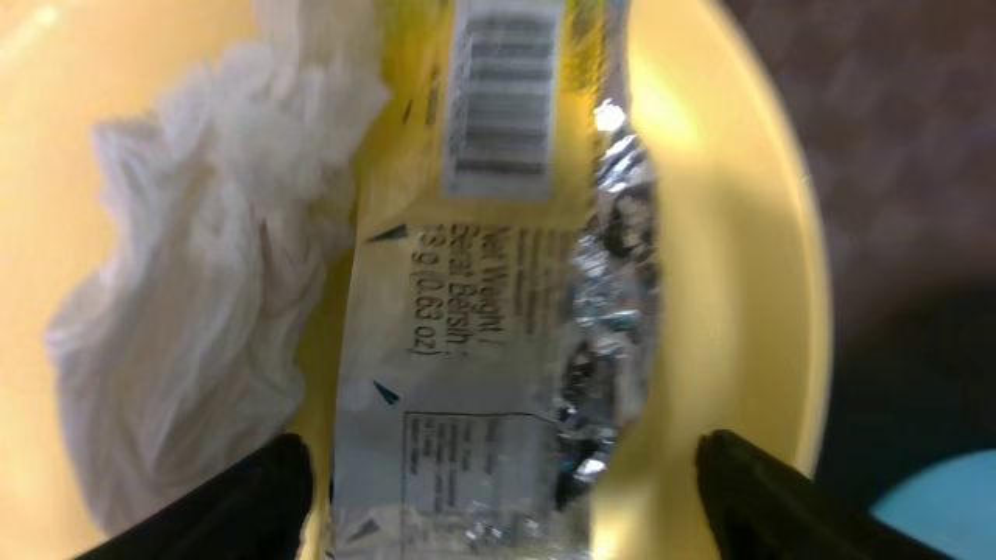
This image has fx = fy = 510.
Robot, is the yellow plate near (x=95, y=53) under 10 in from your finger tips? (Y/N)
Answer:
Y.
